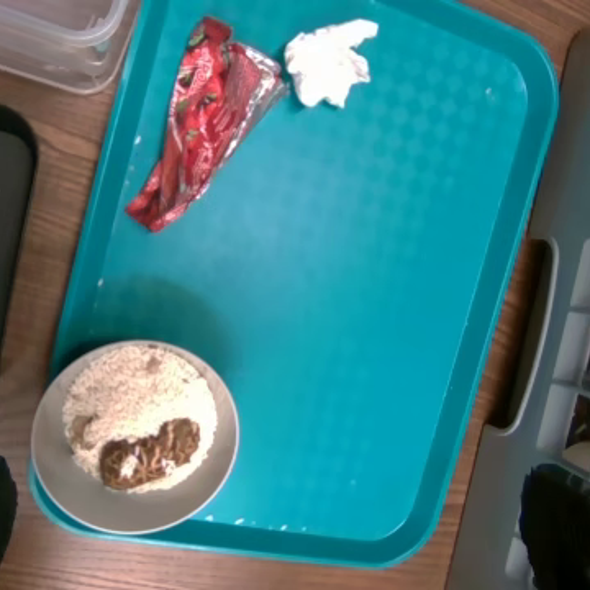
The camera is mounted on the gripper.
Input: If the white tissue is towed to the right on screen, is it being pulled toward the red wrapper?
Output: no
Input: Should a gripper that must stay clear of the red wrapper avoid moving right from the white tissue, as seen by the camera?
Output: no
